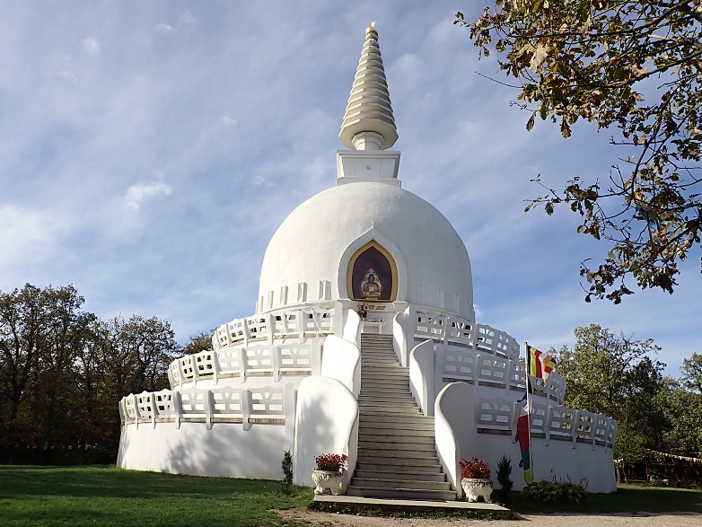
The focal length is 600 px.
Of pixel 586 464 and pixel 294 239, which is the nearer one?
pixel 586 464

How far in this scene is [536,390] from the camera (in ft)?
60.4

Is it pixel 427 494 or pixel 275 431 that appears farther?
pixel 275 431

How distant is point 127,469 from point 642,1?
16.6 meters

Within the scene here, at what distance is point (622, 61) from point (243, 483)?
11339 mm

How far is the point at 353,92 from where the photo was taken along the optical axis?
31.8 m

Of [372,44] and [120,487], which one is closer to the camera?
[120,487]

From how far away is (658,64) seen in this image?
754 cm

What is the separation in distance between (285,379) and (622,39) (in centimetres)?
1244

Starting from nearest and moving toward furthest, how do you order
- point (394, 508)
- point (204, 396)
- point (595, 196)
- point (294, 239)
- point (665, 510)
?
point (595, 196), point (394, 508), point (665, 510), point (204, 396), point (294, 239)

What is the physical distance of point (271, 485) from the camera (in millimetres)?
13351

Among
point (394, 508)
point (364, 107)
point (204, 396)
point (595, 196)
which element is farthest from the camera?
point (364, 107)

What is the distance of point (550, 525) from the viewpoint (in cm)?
1018

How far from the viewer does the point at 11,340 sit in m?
26.6

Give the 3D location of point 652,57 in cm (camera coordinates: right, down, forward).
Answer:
(372, -254, 735)

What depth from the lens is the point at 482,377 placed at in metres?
16.7

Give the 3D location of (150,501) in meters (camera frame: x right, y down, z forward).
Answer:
(-3.41, 4.04, 10.17)

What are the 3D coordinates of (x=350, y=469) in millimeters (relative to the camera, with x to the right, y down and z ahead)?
(-8, 4092, 11846)

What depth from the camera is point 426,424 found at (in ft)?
44.8

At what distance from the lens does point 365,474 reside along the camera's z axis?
12.0 meters

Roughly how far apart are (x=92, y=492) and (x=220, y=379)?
7500 mm

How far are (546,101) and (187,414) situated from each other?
1295 centimetres

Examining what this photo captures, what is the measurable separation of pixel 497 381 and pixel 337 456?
7.12 meters
